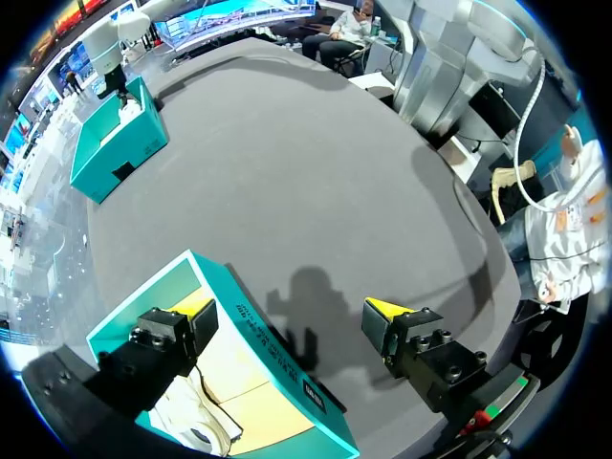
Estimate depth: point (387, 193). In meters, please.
I'd say 0.405 meters.

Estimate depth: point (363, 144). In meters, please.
I'd say 0.445 meters.

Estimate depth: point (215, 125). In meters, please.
I'd say 0.459 meters.

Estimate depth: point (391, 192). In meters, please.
I'd say 0.406 meters.

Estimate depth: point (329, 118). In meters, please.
I'd say 0.471 meters.

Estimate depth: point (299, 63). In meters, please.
I'd say 0.577 meters.

